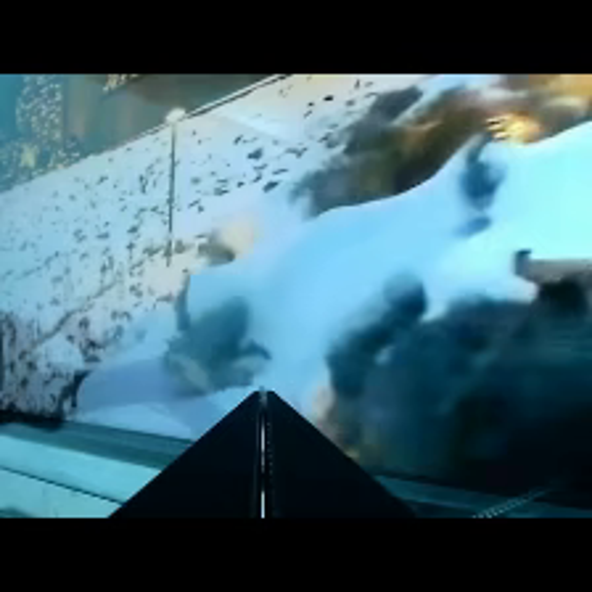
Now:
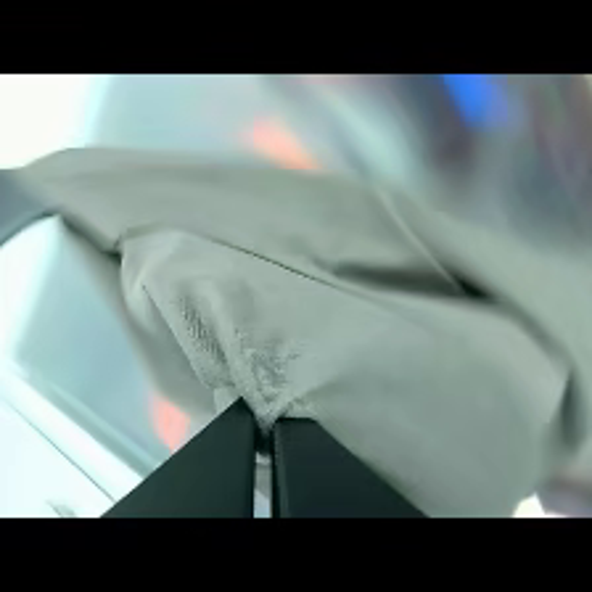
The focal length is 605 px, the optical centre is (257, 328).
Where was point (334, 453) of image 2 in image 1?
on the gripper
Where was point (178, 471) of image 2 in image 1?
on the gripper
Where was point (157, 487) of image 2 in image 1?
on the gripper
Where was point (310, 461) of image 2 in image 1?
on the gripper
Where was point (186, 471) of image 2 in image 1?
on the gripper
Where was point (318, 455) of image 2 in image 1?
on the gripper
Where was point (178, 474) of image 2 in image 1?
on the gripper
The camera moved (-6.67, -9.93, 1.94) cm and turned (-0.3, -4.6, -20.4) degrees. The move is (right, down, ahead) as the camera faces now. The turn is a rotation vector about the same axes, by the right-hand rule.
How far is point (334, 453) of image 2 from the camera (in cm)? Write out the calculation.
Match in image 1: it moves with the camera, so can't triangulate
Depth ≈ 14.8 cm
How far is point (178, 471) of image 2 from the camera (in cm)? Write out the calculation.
Match in image 1: it moves with the camera, so can't triangulate
Depth ≈ 13.7 cm
